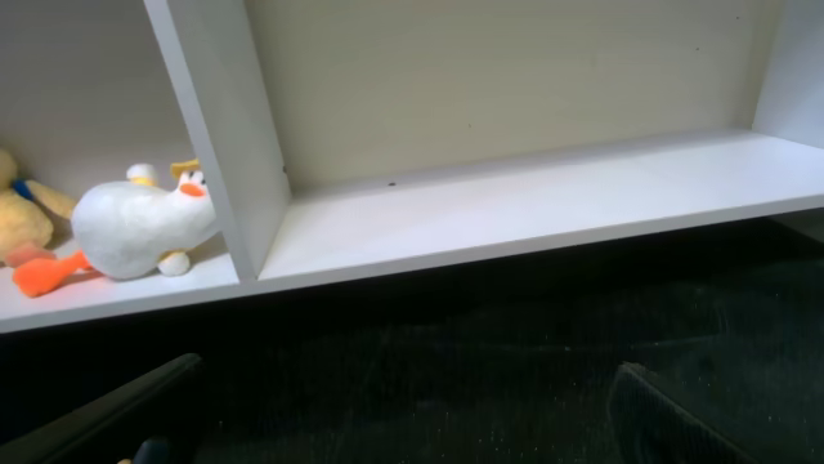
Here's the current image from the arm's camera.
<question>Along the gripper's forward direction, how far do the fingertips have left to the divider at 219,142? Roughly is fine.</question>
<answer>Around 8 in</answer>
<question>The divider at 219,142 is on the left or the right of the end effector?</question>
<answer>Left</answer>
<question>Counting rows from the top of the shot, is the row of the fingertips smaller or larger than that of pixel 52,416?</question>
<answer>Smaller</answer>
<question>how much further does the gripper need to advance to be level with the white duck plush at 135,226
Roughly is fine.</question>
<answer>Around 7 in</answer>
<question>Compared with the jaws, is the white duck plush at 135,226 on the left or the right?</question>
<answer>Left</answer>
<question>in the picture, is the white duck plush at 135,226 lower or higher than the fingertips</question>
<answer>Higher</answer>
